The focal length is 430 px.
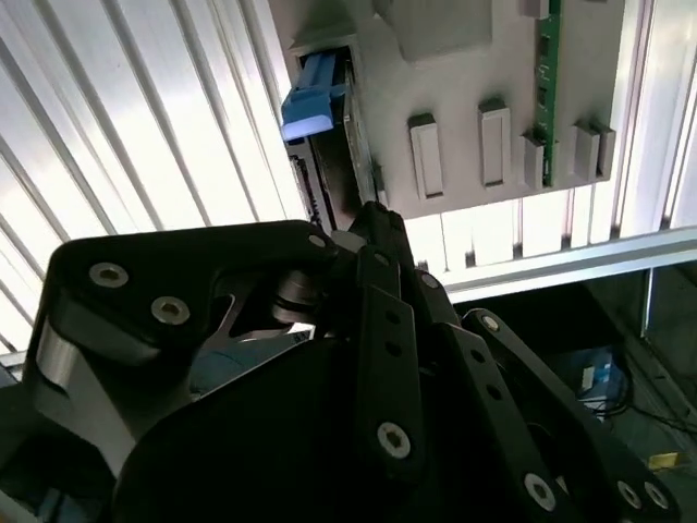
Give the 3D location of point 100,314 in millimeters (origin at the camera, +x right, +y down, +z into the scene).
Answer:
(-39, 9, 68)

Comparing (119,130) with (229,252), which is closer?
(229,252)

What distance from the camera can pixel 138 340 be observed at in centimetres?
6.7

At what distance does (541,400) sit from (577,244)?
29.5 cm

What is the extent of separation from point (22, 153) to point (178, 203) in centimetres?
11.0

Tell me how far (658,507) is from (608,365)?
4.008ft

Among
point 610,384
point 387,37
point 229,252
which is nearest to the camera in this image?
point 229,252

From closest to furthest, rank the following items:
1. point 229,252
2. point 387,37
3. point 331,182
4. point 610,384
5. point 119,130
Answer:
point 229,252 → point 331,182 → point 387,37 → point 119,130 → point 610,384

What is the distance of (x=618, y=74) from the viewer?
0.279m

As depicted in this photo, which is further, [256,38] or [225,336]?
[256,38]

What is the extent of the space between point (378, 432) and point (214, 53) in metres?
0.273

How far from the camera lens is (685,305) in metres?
1.091

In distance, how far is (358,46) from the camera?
263mm

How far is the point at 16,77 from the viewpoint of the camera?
276 mm

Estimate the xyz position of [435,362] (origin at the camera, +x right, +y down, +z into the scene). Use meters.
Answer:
(0.020, 0.024, 0.099)

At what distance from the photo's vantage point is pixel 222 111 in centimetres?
29.1

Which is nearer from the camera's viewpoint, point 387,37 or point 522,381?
point 522,381

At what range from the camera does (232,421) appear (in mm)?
65

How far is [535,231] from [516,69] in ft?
0.431

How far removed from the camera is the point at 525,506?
0.061m

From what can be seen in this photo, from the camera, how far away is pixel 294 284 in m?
0.108

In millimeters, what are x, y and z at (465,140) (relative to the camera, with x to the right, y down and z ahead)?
(81, -82, 295)
